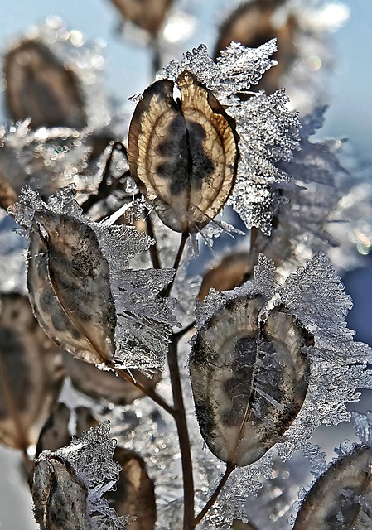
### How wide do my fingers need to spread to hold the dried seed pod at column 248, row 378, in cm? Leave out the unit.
0.8

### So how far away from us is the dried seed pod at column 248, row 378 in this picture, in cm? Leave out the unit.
7.5

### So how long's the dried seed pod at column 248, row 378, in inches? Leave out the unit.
0.5

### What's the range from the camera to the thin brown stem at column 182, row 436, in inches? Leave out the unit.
3.5

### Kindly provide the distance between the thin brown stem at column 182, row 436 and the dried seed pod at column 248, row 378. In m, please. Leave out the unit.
0.016

